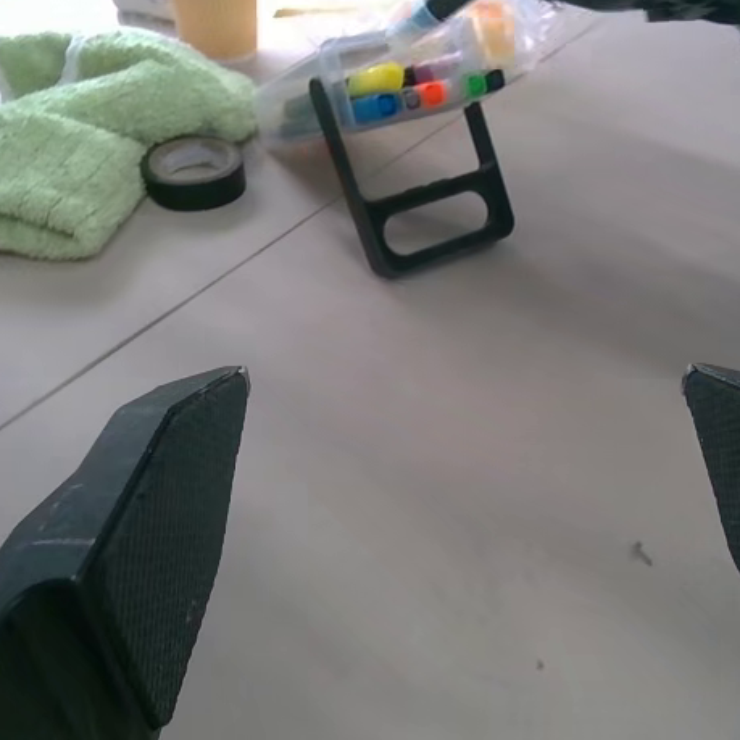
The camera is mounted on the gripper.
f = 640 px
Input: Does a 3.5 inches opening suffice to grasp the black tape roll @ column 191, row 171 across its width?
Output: yep
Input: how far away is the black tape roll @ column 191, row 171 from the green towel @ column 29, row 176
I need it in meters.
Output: 0.074 meters
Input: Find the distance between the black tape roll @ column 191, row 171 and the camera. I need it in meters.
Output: About 0.323 meters from the camera.
